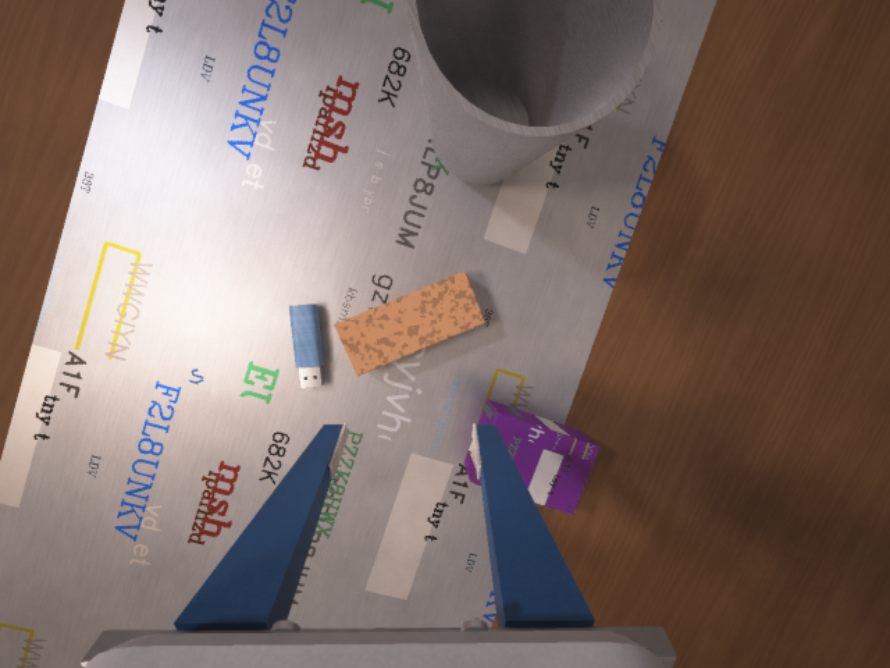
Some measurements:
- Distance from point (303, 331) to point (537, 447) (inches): 5.6 in
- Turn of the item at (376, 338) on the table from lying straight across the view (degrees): 22 degrees
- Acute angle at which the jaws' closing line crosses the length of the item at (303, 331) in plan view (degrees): 85 degrees
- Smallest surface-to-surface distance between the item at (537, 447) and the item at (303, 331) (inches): 3.7 in
